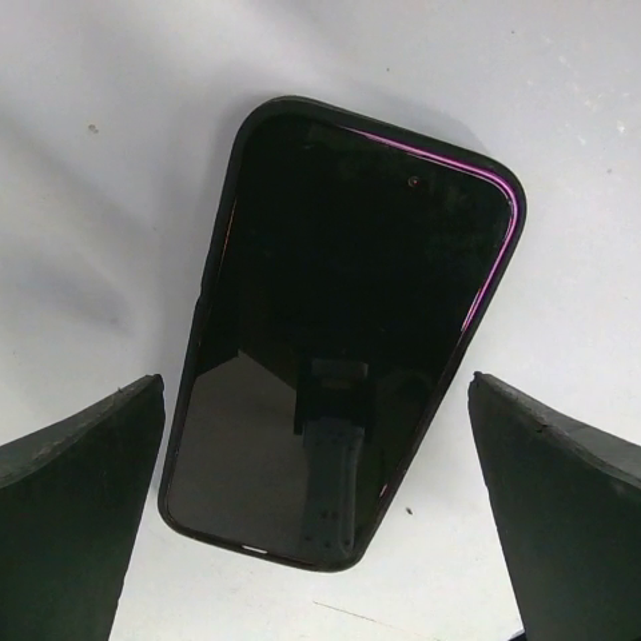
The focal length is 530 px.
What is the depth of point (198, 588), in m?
0.21
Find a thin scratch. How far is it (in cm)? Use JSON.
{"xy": [334, 608], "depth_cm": 21.1}
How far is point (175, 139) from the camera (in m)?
0.14
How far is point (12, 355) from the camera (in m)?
0.17
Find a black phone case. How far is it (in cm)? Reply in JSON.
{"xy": [289, 106], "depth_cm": 12.5}
